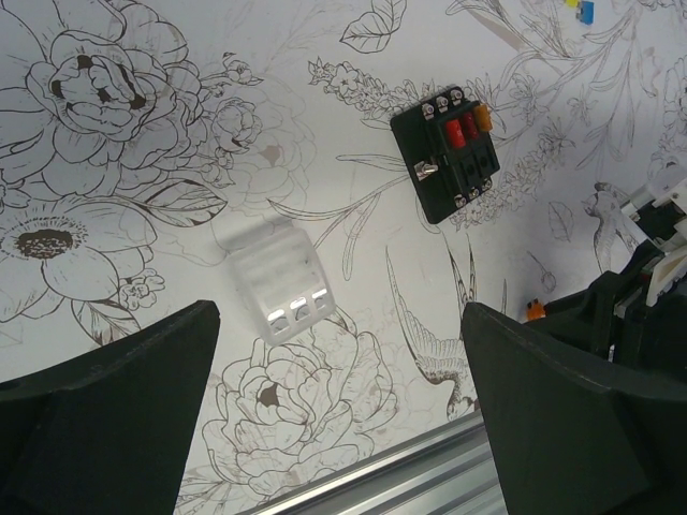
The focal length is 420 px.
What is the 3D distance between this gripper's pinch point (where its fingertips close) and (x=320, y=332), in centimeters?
13.9

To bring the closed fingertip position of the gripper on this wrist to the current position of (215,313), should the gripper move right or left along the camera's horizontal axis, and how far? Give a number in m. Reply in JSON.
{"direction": "left", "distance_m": 0.039}

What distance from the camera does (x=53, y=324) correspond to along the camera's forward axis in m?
0.212

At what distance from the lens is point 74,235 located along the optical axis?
0.213 metres

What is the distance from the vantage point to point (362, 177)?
290 millimetres

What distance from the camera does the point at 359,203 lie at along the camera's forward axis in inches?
11.43

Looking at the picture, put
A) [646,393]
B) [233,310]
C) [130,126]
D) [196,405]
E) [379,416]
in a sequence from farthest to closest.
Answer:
[379,416], [233,310], [130,126], [196,405], [646,393]

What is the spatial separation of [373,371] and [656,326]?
0.190 meters

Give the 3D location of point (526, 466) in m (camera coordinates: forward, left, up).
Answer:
(0.098, -0.043, -0.049)

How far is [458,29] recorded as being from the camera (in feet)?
1.045

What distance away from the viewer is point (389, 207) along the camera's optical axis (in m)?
0.303

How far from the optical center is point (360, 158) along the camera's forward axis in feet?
0.943

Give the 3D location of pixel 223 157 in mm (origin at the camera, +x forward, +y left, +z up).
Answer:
(245, 70, 59)

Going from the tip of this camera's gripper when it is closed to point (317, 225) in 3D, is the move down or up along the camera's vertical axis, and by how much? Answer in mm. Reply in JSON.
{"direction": "up", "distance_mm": 40}

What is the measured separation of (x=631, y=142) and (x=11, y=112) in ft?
1.732

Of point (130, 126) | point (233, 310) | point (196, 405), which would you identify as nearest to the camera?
point (196, 405)

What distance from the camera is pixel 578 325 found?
30.8 cm

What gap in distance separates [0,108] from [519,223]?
1.189 ft

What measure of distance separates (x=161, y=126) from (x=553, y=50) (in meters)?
0.340

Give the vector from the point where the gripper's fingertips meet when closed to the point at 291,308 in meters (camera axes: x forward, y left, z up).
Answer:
(0.098, 0.025, -0.011)

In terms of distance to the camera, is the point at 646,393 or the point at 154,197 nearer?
the point at 646,393

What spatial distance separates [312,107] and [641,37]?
1.293ft

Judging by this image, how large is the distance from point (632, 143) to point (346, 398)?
40.6 centimetres

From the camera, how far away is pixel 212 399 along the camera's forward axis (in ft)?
0.833

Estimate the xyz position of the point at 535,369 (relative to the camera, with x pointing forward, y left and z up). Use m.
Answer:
(0.093, -0.043, -0.025)

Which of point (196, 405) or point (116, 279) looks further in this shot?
point (116, 279)

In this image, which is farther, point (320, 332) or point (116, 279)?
point (320, 332)
